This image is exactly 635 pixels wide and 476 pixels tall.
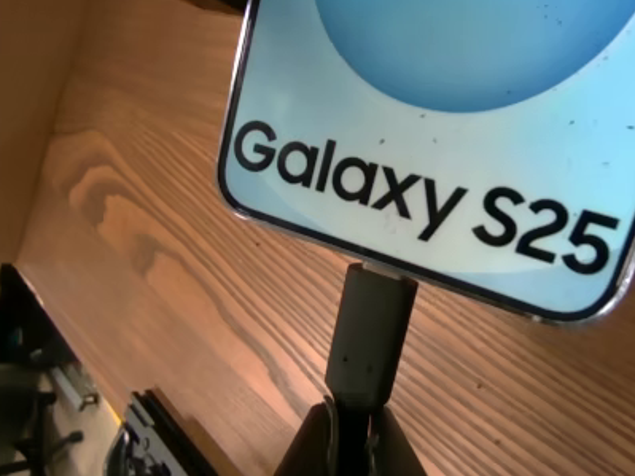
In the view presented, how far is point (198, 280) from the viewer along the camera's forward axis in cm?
46.4

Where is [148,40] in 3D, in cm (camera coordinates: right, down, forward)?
(-18.1, -21.3, 56.9)

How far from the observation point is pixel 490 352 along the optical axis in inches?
10.92

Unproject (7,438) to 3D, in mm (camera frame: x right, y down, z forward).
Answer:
(-1501, 975, 2593)

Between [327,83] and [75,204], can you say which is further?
[75,204]

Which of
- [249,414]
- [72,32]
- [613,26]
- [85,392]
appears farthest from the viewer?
[85,392]

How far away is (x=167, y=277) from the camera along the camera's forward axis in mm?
497

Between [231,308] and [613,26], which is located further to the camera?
[231,308]

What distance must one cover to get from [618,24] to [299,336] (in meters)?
0.330

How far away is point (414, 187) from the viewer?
7.7cm

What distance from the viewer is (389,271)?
3.27 inches

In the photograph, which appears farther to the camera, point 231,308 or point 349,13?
point 231,308

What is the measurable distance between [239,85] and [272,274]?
31.6 cm

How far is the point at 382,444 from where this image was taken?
7.4cm

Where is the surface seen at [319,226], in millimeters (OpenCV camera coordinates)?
(0, -2, 85)

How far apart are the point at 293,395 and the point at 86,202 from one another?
390 mm

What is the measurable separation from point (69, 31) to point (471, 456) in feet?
2.295

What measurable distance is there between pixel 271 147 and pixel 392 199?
23 millimetres

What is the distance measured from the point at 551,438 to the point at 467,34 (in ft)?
0.793

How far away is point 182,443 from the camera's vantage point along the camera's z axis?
442 millimetres

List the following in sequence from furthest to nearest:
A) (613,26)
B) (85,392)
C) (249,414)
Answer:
(85,392) → (249,414) → (613,26)

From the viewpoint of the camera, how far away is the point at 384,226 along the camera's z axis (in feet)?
0.263

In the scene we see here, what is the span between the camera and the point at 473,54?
2.86 inches
